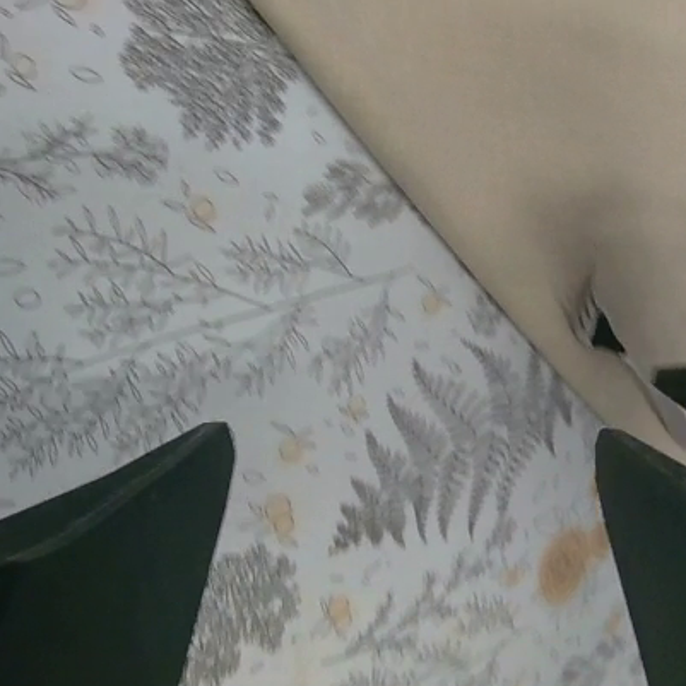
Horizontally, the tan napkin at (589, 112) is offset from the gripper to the right.
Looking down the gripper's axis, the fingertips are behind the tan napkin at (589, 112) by 23.2 centimetres.
